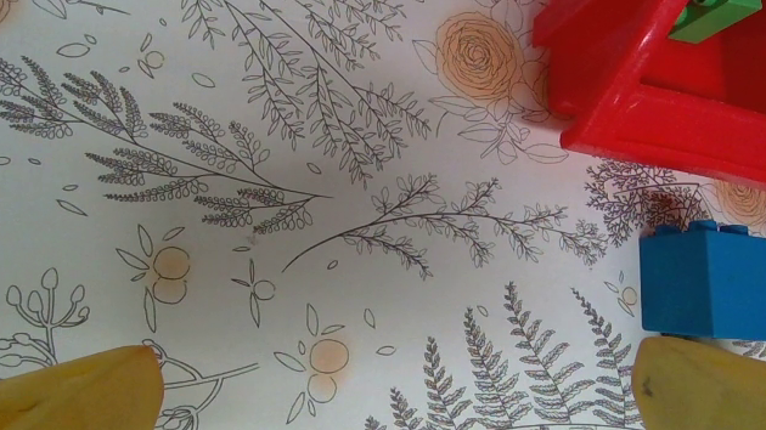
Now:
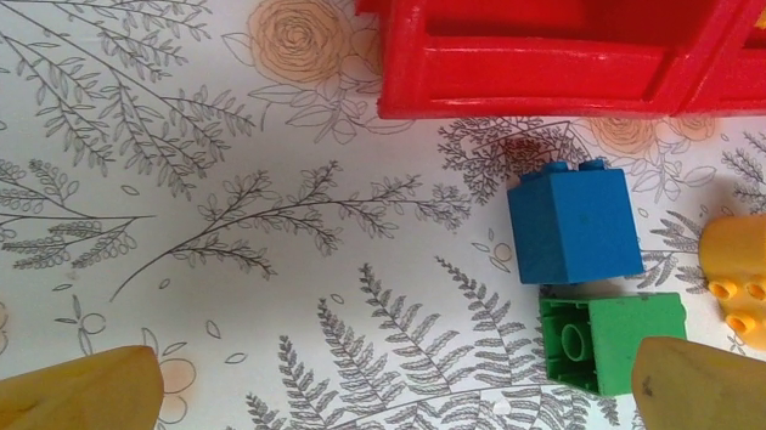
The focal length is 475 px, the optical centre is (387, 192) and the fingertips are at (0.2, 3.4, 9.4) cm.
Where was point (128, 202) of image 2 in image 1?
[310, 179]
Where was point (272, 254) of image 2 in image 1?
[431, 256]
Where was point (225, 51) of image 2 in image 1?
[413, 55]
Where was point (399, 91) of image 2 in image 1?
[594, 126]
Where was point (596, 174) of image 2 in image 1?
[744, 238]
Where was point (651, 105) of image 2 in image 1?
out of view
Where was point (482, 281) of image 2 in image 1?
[608, 319]
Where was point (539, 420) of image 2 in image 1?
out of view
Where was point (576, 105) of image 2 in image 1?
[732, 170]
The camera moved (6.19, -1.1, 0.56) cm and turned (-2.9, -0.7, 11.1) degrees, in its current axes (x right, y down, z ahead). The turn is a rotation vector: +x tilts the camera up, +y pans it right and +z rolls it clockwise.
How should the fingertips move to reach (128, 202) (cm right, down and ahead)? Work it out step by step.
In image 1: (310, 179)
Lens distortion: small
With the camera's turn undone = (310, 179) rotated by (2.9, 0.7, -11.1) degrees = (312, 170)
Shift in x = 312 - 128 = 184 px
Pixels from centre = 312 - 387 = -75 px
Depth = (focal length * move right - pixels from centre * move ahead) / shift = (475 * 6.19 - (-75) * 0.56) / 184 = (2940.25 - (-42)) / 184 = 2982.25 / 184 = 16.2 cm
Right of the camera = (x - centre x) * depth / focal length = (128 - 387) * 16.2 / 475 = -8.8 cm
Down from the camera = (y - centre y) * depth / focal length = (202 - 192) * 16.2 / 475 = 0.3 cm
Offset = (right, down, depth) - fingertips = (-8.8, 0.3, 16.2) - (0.2, 3.4, 9.4) = (-9.0, -3.1, 6.8) cm
Between the fingers? no
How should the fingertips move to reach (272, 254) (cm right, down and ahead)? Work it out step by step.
In image 1: (431, 256)
Lens distortion: small
With the camera's turn undone = (431, 256) rotated by (2.9, 0.7, -11.1) degrees = (446, 222)
Shift in x = 446 - 272 = 174 px
Pixels from centre = 446 - 387 = 59 px
Depth = (focal length * move right - pixels from centre * move ahead) / shift = (475 * 6.19 - 59 * 0.56) / 174 = (2940.25 - 33.04) / 174 = 2907.21 / 174 = 16.7 cm
Right of the camera = (x - centre x) * depth / focal length = (272 - 387) * 16.7 / 475 = -4.0 cm
Down from the camera = (y - centre y) * depth / focal length = (254 - 192) * 16.7 / 475 = 2.2 cm
Offset = (right, down, depth) - fingertips = (-4.0, 2.2, 16.7) - (0.2, 3.4, 9.4) = (-4.2, -1.2, 7.3) cm
Between the fingers? no
